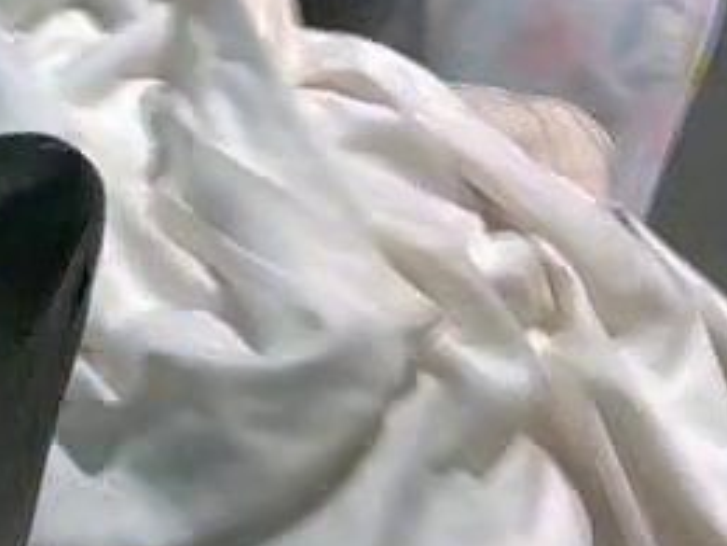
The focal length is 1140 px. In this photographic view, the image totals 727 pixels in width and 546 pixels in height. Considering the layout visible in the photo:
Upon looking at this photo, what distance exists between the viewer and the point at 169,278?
10.45 inches

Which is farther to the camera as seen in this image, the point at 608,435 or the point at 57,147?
the point at 608,435

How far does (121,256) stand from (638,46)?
0.405m

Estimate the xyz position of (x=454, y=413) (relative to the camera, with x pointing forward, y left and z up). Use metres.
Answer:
(0.288, -0.023, -0.034)

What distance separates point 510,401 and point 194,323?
9.2 cm

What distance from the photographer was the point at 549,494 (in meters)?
0.323

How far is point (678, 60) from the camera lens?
603 mm

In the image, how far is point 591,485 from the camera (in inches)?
13.38

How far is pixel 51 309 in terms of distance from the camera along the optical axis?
3.66 inches

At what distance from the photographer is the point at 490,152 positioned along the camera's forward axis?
360 mm

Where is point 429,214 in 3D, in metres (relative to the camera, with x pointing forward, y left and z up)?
(0.318, -0.019, 0.017)

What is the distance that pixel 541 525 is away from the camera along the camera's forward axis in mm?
313

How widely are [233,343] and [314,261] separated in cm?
2.8

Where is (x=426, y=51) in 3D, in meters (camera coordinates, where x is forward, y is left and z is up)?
(0.589, -0.033, 0.117)

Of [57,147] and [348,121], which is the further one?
[348,121]

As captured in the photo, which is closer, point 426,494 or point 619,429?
point 426,494

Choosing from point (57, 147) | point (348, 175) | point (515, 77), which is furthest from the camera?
point (515, 77)

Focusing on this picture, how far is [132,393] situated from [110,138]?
82 millimetres

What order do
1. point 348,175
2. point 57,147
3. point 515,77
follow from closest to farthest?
point 57,147 < point 348,175 < point 515,77

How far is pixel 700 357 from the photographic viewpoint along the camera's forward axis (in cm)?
37.9

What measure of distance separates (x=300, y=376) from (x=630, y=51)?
0.404 metres

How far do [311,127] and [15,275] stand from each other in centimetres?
21.7

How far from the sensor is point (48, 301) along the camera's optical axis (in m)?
0.092
